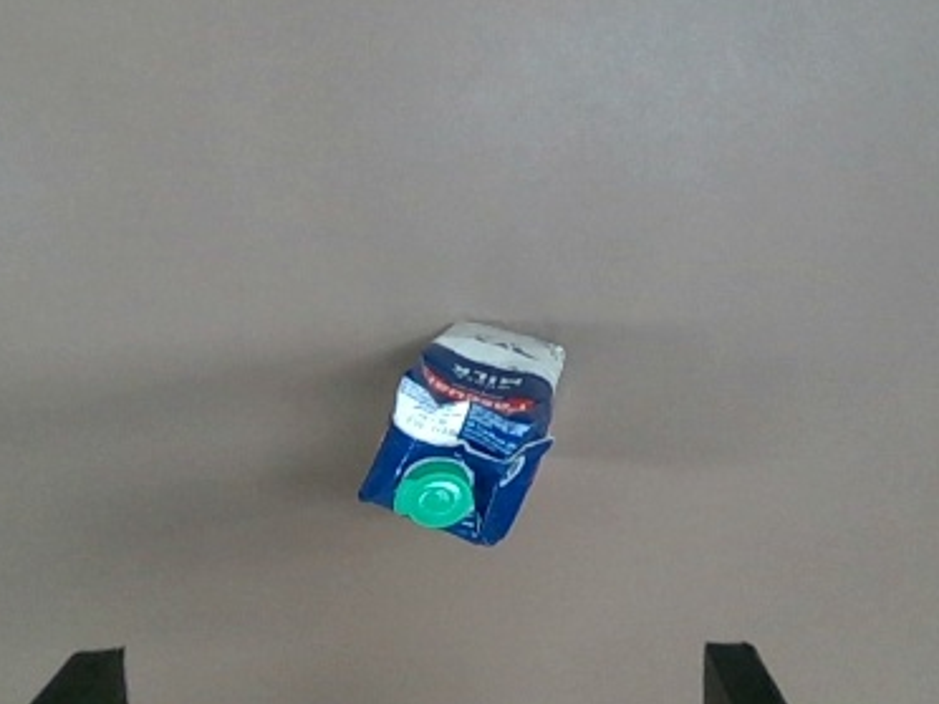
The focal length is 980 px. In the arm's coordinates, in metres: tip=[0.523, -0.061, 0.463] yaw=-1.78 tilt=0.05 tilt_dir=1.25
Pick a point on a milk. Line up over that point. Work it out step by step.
Milk: at (468, 435)
Going straight down, the gripper lands at: (491, 324)
Error right in the picture ~ -0.006 m
Error up in the picture ~ -0.027 m
Picture right, in the arm's axes = (cos(yaw), sin(yaw)) = (cos(-1.78), sin(-1.78)) = (-0.208, -0.978)
Picture up, in the arm's axes = (-sin(yaw), cos(yaw)) = (0.978, -0.208)
Move = error right * picture right + error up * picture up = -0.006 * (-0.208, -0.978) + (-0.027) * (0.978, -0.208) = (-0.025, 0.011) m
Target = tip + move = (0.523, -0.061) + (-0.025, 0.011) = (0.498, -0.050) m
Length of the move = sqrt((-0.025)**2 + 0.011**2) = 0.027 m
Lined up already (within 0.02 m)? 0.027 >= 0.02, so no
